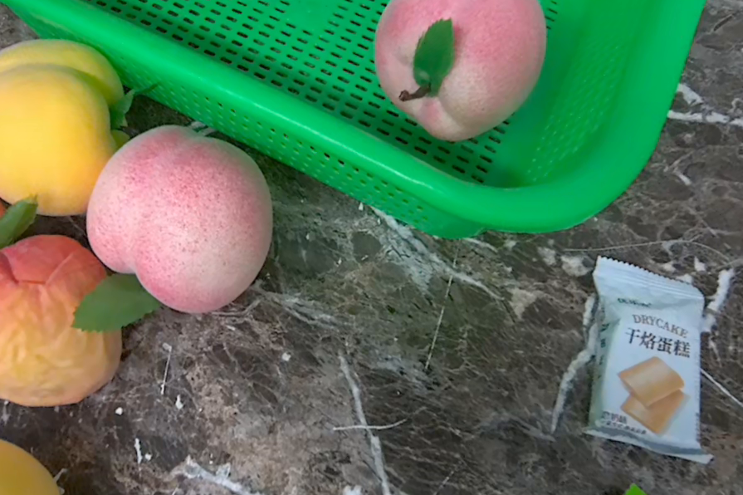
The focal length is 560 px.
**Looking at this photo, which side of the peach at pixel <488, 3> holds the white snack packet at pixel <649, 307>, right or left?**
Right

**To make the white snack packet at pixel <649, 307> bump the peach by a sideways shove, should the shove go leftward or rightward, as the camera sees it?**
Leftward

**If this photo were cut into a left photo and a right photo, which one, right or left, would the leaf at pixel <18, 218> mostly be missing from?**
Right

